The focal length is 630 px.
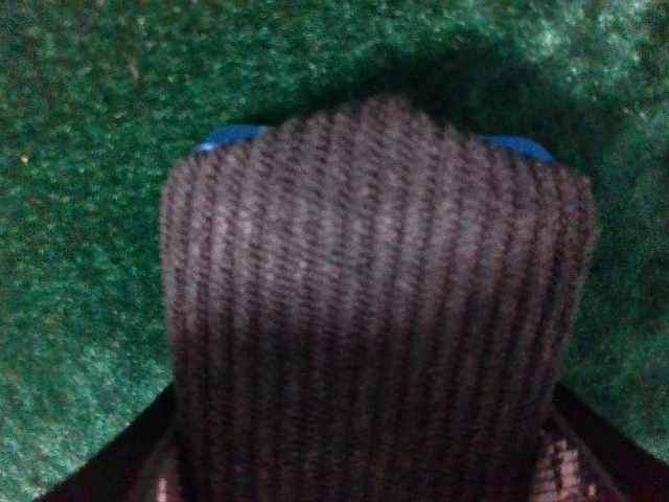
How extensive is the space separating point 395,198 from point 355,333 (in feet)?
0.06

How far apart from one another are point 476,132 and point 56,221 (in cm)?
7.0

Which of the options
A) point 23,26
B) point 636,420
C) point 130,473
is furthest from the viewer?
point 636,420

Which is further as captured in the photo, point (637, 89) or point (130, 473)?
point (637, 89)

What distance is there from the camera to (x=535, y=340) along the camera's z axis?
3.23 inches

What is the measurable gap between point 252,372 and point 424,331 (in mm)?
23

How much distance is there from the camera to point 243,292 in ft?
0.26

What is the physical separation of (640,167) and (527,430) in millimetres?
45

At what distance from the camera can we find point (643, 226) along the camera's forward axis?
0.340ft

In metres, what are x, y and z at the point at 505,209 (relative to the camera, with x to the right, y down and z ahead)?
(0.021, -0.006, 0.077)

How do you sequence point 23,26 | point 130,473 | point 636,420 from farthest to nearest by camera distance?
1. point 636,420
2. point 23,26
3. point 130,473

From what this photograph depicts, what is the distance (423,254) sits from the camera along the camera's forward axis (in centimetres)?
7.7

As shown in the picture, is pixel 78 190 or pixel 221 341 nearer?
pixel 221 341

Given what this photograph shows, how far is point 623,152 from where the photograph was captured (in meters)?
0.10

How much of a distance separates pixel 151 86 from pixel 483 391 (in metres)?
0.07

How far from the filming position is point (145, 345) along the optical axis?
117 mm

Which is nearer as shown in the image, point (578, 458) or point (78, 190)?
point (578, 458)

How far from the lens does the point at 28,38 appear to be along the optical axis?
0.303ft

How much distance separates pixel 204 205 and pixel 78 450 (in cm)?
7.7

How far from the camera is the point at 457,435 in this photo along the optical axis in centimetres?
8.4

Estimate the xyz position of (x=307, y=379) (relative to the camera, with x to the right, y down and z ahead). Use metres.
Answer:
(-0.003, 0.016, 0.081)

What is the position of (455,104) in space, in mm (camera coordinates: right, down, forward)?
(19, -23, 95)

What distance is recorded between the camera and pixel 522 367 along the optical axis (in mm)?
83
